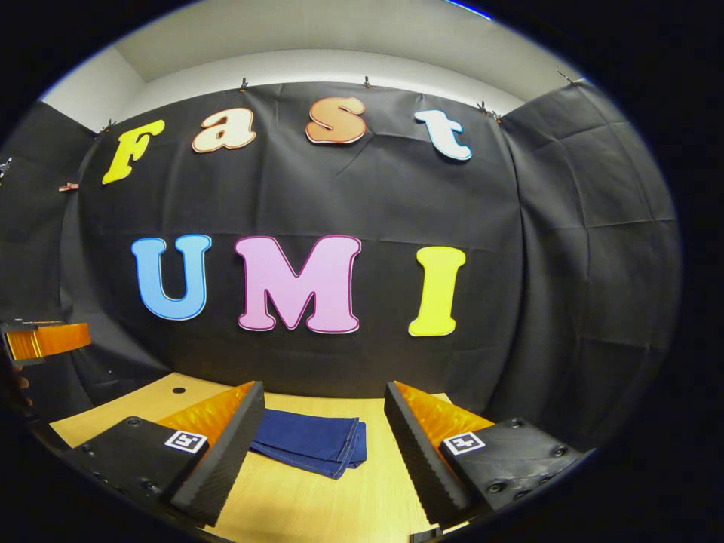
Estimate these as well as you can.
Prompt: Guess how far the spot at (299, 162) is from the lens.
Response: 631 mm

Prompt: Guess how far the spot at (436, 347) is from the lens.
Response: 713 mm

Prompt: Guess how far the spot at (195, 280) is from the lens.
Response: 603 mm

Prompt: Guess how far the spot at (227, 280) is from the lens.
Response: 625 mm

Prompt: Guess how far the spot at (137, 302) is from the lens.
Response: 574 mm

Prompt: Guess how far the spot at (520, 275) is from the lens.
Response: 739 mm

